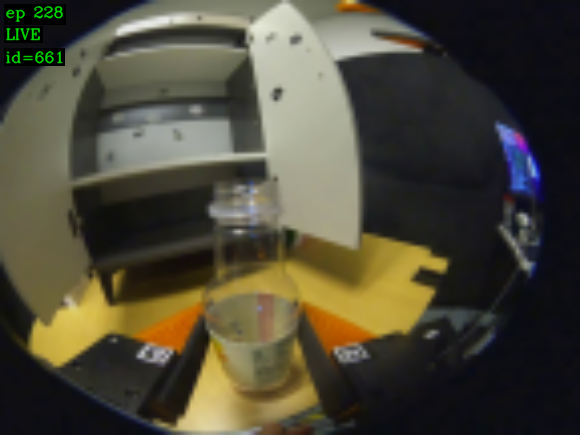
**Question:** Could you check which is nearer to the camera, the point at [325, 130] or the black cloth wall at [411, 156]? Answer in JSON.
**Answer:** {"estimate": "point at [325, 130]"}

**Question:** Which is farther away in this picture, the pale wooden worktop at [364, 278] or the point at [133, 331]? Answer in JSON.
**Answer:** {"estimate": "pale wooden worktop at [364, 278]"}

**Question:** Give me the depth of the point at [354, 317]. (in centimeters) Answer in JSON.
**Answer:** {"estimate_cm": 29.6}

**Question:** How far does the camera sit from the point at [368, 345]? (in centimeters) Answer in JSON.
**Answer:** {"estimate_cm": 7.2}

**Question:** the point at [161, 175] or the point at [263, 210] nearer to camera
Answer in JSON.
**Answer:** {"estimate": "point at [263, 210]"}

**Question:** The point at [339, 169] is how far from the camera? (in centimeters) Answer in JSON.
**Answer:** {"estimate_cm": 29.6}

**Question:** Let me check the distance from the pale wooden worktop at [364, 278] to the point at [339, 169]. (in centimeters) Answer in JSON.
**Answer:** {"estimate_cm": 29.6}

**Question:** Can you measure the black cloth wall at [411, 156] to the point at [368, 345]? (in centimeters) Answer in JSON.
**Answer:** {"estimate_cm": 143.8}

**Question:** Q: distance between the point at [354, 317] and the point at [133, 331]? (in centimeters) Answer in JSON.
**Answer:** {"estimate_cm": 42.1}

